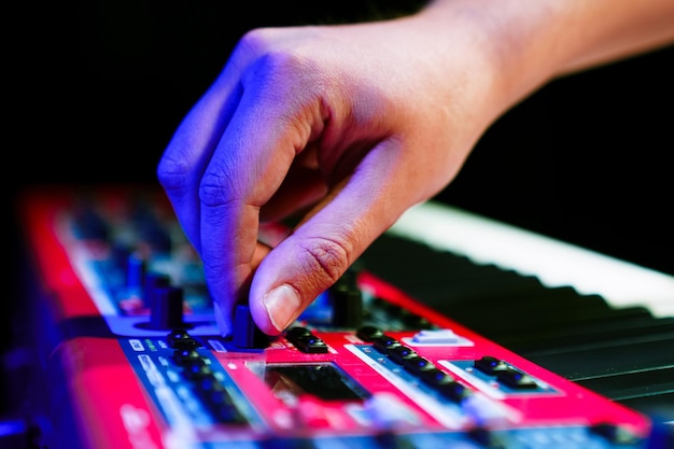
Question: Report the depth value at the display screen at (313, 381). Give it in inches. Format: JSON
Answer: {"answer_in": 17.1}

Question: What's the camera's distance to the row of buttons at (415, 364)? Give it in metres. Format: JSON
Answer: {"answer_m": 0.445}

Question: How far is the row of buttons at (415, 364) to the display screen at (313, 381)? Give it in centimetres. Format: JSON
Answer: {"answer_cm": 3.8}

